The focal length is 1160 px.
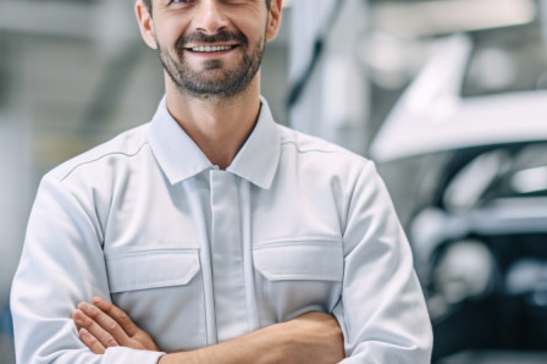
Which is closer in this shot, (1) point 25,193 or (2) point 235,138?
(2) point 235,138

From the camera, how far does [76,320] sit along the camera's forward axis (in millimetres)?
1735

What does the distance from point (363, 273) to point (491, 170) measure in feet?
10.9

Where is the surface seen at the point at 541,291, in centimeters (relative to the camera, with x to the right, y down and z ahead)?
(116, 47, 500)

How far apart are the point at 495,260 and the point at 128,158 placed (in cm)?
342

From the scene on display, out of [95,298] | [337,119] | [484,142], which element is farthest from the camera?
[337,119]

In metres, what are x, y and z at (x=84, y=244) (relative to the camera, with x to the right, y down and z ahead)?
(-0.29, 0.10, 1.78)

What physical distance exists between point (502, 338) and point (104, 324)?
11.5 ft

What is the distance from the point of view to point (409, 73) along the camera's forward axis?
15475mm

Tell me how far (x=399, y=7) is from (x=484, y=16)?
1473 mm

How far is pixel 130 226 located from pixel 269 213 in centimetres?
22

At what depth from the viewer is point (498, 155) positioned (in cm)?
504

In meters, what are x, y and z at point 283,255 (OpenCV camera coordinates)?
(0.02, 0.12, 1.81)

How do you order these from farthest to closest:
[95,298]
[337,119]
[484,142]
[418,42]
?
[418,42], [337,119], [484,142], [95,298]

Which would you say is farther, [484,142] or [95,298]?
[484,142]

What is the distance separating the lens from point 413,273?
1881 mm

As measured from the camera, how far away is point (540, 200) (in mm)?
4793

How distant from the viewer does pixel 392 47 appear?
1552cm

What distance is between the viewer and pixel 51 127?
16.0 metres

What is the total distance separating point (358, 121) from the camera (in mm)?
5499

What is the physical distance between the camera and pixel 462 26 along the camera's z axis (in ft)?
51.8

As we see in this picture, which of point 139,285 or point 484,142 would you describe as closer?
point 139,285

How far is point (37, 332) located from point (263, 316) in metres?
0.35
